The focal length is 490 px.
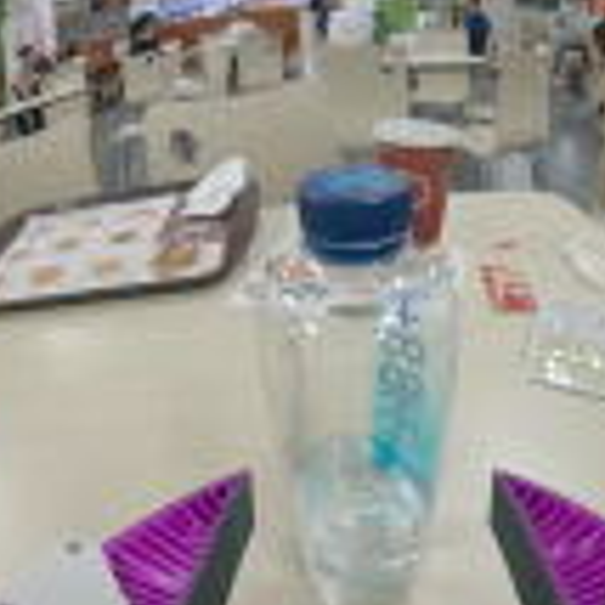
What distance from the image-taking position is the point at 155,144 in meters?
0.79

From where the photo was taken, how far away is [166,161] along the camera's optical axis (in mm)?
804

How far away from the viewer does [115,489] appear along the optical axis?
0.29 meters

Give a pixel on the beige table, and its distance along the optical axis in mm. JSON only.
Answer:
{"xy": [81, 432], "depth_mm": 337}

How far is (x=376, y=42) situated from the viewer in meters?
2.19

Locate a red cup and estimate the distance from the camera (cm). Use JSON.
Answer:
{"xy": [426, 178], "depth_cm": 47.9}

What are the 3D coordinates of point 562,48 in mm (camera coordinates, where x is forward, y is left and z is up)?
(5480, -3475, 3573)

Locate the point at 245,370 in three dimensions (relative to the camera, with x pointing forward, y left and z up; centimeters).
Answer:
(38.5, 4.5, -5.3)

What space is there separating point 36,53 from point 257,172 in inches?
202.07

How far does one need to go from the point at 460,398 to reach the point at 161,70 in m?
3.62

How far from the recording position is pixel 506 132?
1724mm

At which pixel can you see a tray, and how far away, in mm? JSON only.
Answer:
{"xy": [93, 245], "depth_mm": 584}

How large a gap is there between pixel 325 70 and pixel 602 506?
66.50 inches

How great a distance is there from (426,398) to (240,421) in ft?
0.72

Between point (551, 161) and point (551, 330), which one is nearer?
point (551, 330)

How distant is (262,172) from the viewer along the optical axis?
855 mm

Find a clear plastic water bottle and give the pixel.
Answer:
[353, 392]

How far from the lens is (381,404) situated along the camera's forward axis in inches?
5.53

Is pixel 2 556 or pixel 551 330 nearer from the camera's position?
pixel 2 556

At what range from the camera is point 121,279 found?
50.9cm
